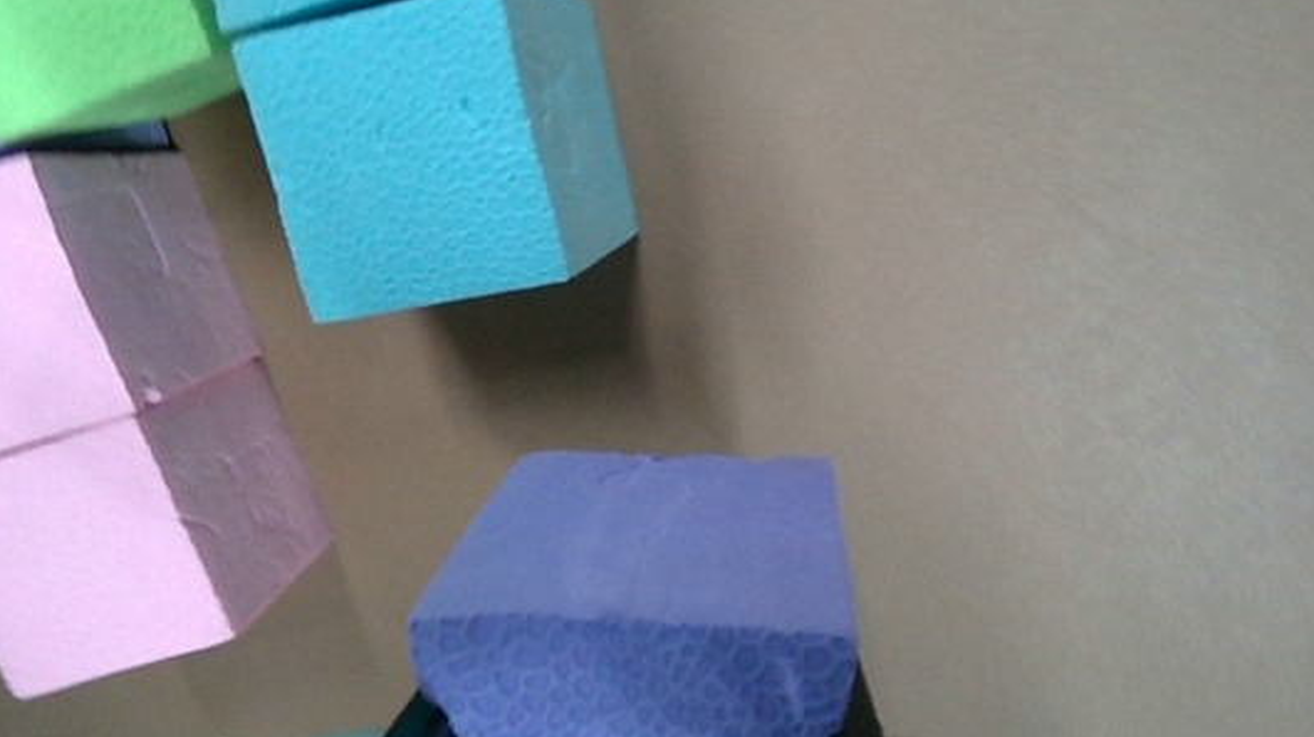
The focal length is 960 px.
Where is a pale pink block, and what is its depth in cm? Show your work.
Position in the image: (120, 545)
Endpoints: (90, 431), (170, 657)
Size in pixels = sqrt((170 - 90)**2 + (657 - 431)**2) = 240 px
Physical size ~ 5.8 cm
Depth = focal length * physical size / size in pixels = 960 * 5.8 / 240 = 23.2 cm
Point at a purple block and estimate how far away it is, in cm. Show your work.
Position in the image: (637, 641)
Endpoints: (432, 696), (848, 693)
Size in pixels = sqrt((848 - 432)**2 + (696 - 693)**2) = 416 px
Physical size ~ 5.6 cm
Depth = focal length * physical size / size in pixels = 960 * 5.6 / 416 = 12.9 cm
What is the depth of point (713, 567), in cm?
14.3
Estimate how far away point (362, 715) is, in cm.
30.5
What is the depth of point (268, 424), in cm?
27.1
